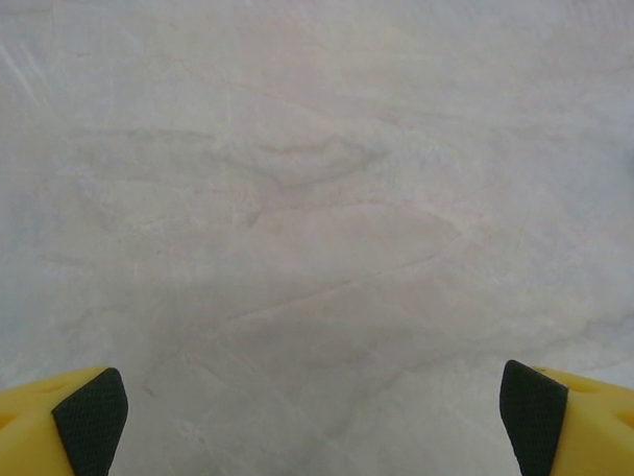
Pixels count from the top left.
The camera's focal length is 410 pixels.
How far is the spot at pixel (615, 47) from where the picture was taken? I need it in cm.

Around 30.2 cm.

How far is the spot at pixel (248, 103) from where the picture was taken? I need it in cm.

Around 24.8 cm.

How far is the spot at pixel (214, 93) from where the picture was taken? I need it in cm.

Around 25.2 cm.

